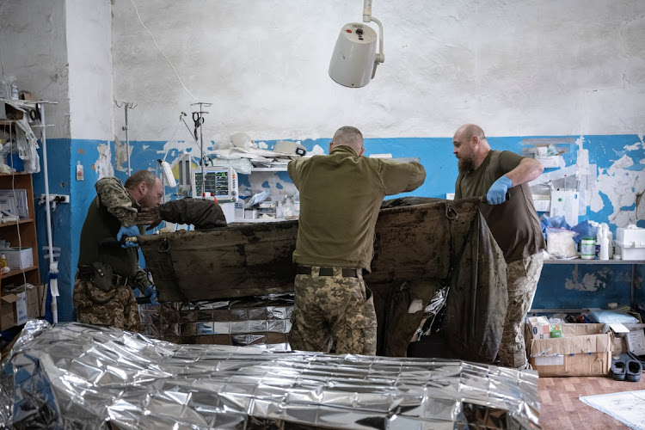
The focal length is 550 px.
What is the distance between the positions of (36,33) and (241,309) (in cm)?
321

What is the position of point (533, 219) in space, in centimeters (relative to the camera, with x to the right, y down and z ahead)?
(126, 3, 327)

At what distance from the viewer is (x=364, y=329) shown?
260 centimetres

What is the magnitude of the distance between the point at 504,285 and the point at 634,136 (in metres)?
2.86

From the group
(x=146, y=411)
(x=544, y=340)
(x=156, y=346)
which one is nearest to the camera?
(x=146, y=411)

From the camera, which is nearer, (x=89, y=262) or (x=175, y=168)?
(x=89, y=262)

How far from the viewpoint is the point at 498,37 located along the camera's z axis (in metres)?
4.82

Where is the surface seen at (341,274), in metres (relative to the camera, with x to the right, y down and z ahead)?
(0.09, 0.28, 2.55)

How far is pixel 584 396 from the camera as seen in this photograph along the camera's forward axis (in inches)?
146

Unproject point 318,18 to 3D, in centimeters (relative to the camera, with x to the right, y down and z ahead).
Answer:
(-4, -179, 497)

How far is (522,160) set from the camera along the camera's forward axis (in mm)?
3107

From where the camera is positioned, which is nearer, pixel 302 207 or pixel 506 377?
pixel 506 377

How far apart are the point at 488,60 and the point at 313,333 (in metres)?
3.27

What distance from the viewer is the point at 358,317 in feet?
8.53

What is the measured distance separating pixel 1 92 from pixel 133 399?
371 cm

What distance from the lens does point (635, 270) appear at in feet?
15.8

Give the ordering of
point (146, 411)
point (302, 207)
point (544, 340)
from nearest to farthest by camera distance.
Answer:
point (146, 411) → point (302, 207) → point (544, 340)

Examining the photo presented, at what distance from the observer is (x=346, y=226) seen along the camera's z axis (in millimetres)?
2518

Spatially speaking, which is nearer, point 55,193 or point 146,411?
point 146,411

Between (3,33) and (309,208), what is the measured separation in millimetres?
3609

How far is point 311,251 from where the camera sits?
8.45 ft

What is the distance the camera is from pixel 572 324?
14.2ft

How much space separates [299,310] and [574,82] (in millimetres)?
3517
